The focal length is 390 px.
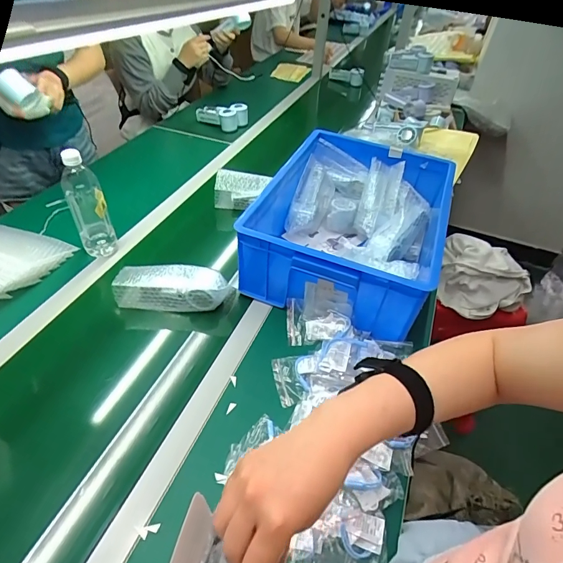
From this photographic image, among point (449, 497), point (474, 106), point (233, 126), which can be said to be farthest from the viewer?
point (474, 106)

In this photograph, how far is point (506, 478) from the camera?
1.11 metres

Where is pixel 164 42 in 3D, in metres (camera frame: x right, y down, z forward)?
(-0.402, -0.822, 1.344)

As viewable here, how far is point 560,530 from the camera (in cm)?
20.5

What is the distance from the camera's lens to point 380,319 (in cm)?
72.2

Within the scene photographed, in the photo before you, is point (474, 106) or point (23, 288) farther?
point (474, 106)

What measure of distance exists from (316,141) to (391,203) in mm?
237

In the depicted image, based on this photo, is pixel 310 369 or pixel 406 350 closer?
pixel 310 369

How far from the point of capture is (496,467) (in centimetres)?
111.4

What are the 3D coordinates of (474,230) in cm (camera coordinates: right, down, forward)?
(104.1, -27.3, 210.1)

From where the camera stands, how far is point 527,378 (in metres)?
0.34

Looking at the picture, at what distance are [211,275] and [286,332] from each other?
0.18 m

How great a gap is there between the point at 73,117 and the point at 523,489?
1.58 m

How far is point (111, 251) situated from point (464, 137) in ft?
3.49

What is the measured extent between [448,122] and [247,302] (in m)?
0.94

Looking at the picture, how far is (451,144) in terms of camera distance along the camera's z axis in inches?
46.94

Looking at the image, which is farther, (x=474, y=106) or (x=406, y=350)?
(x=474, y=106)

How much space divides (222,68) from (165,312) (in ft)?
3.48

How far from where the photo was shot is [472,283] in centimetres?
103.7

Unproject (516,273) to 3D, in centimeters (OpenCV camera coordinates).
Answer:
(62.0, -2.1, 103.0)

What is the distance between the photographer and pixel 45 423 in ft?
3.38

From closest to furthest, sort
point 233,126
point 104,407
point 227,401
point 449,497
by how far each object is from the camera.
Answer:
point 227,401, point 104,407, point 449,497, point 233,126

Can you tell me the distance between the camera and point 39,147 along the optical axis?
3.379 feet
